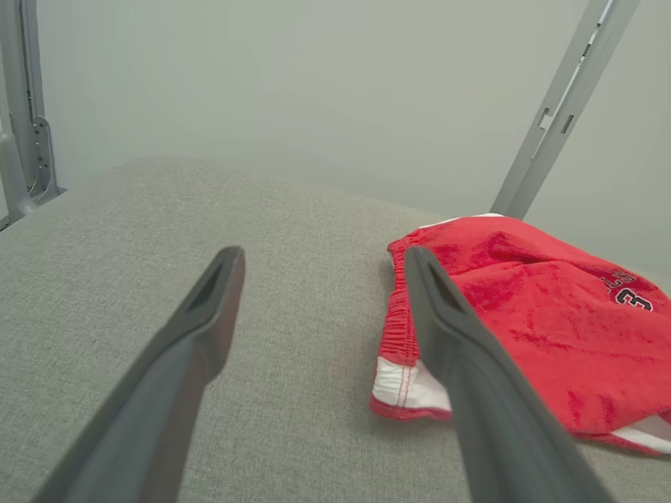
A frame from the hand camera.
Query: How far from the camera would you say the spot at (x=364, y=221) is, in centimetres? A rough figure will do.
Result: About 45 centimetres
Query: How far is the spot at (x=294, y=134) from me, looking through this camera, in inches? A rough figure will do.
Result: About 31 inches
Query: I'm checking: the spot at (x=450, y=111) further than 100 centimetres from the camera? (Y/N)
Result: N
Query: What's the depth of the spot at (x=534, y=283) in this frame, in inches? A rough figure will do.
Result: About 13 inches
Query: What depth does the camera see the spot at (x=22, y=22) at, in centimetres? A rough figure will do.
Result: About 66 centimetres
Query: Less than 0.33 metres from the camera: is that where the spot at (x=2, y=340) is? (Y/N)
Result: Y
